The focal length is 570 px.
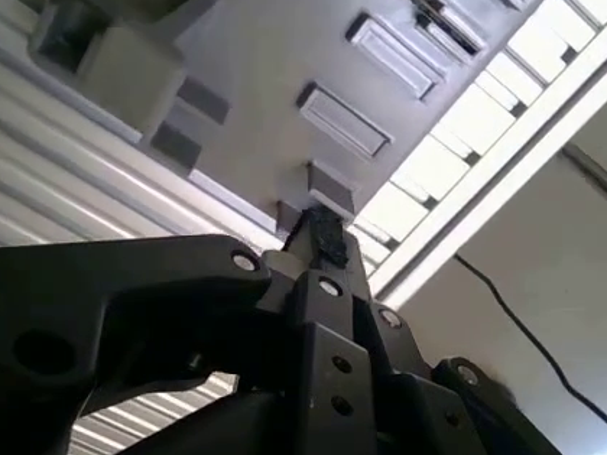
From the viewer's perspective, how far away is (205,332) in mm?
105

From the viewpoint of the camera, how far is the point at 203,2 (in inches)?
11.74

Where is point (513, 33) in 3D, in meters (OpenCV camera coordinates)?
(0.118, -0.108, 0.325)

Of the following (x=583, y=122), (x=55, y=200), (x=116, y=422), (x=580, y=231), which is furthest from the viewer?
(x=580, y=231)

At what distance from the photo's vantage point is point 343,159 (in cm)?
36.0

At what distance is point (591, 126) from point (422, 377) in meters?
1.242

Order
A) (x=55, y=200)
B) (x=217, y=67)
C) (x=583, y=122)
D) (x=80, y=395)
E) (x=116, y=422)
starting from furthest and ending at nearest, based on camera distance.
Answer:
(x=116, y=422)
(x=55, y=200)
(x=583, y=122)
(x=217, y=67)
(x=80, y=395)

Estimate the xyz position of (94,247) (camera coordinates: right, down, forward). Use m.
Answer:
(-0.033, 0.003, 0.091)

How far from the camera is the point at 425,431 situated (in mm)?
84

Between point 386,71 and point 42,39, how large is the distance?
0.181 metres

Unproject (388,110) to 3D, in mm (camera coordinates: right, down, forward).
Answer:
(50, -69, 344)

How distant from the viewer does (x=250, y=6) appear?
0.319 metres

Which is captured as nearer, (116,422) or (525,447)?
(525,447)

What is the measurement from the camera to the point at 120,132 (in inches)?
14.17

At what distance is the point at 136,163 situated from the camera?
1.214 ft

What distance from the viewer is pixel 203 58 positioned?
331mm

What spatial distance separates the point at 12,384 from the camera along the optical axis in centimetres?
6.3

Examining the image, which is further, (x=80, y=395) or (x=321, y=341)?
(x=321, y=341)

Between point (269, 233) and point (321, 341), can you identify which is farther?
point (269, 233)

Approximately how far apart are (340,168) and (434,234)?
0.088 metres

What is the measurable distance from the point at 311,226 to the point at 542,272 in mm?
1336

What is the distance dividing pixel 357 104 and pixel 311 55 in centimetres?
3.9

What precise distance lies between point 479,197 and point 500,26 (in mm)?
110
